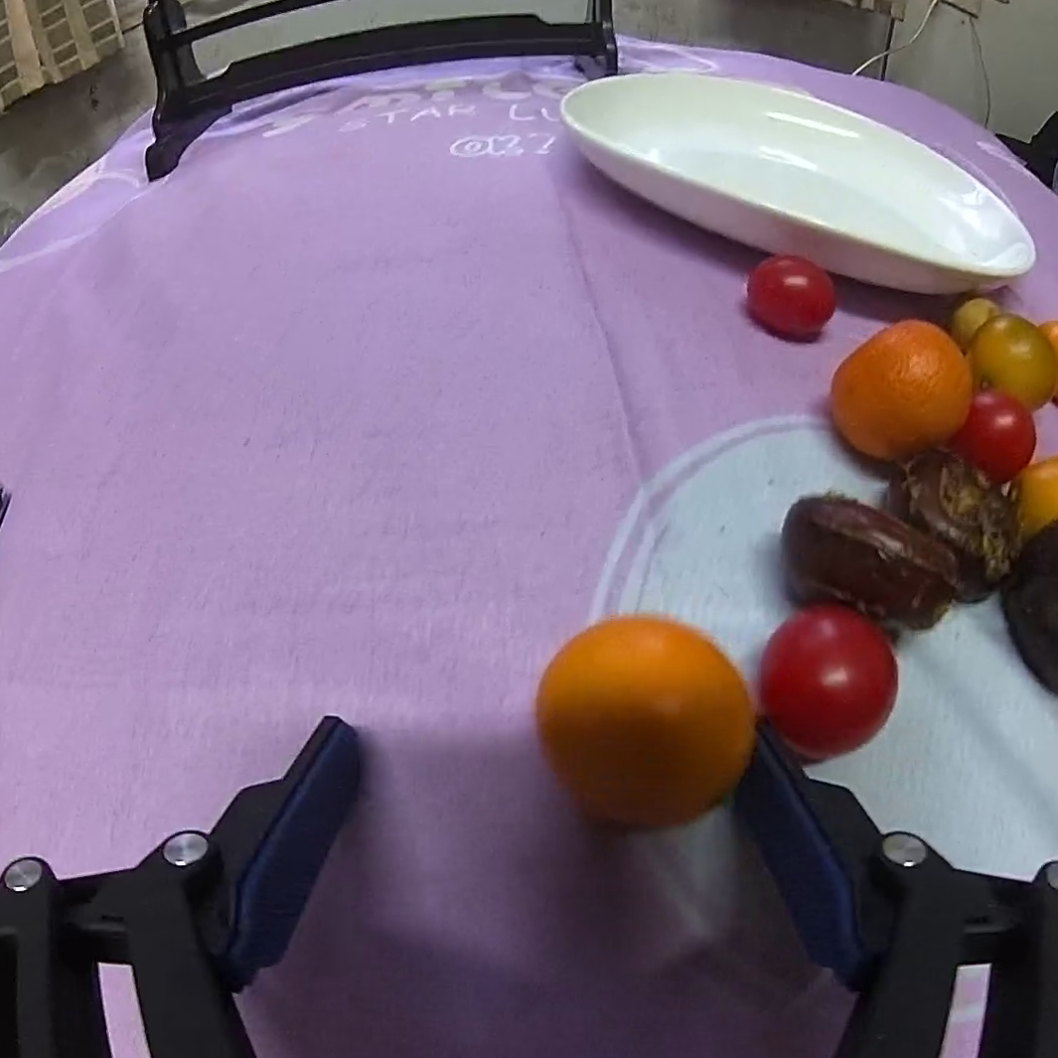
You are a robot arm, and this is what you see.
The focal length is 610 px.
If a pointer moved straight across the picture from right to left, would it pass the small orange fruit at pixel x=643, y=713 before the red tomato at pixel x=831, y=678? Return JSON. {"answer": "no"}
What sign is the red tomato at pixel x=831, y=678's horizontal offset from centre if leftward counts as positive, negative or positive? Return JSON. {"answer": "negative"}
